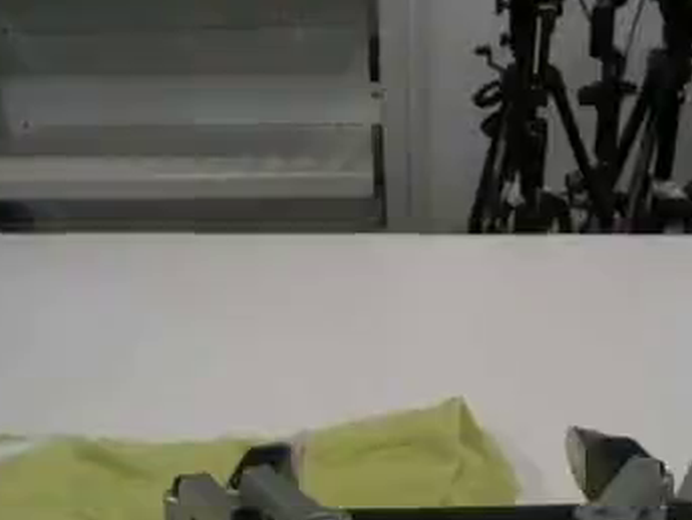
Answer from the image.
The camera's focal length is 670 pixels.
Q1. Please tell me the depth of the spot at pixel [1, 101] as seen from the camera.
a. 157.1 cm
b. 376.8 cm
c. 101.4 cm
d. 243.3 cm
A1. a

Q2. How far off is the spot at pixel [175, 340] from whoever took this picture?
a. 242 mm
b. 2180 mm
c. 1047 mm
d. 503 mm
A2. d

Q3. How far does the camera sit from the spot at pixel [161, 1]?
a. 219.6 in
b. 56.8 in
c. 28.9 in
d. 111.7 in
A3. b

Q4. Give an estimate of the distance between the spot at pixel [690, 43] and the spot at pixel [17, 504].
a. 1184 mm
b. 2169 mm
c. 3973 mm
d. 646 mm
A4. a

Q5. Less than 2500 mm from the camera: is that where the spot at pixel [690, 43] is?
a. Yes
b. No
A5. a

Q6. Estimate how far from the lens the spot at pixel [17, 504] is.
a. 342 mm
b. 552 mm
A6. a

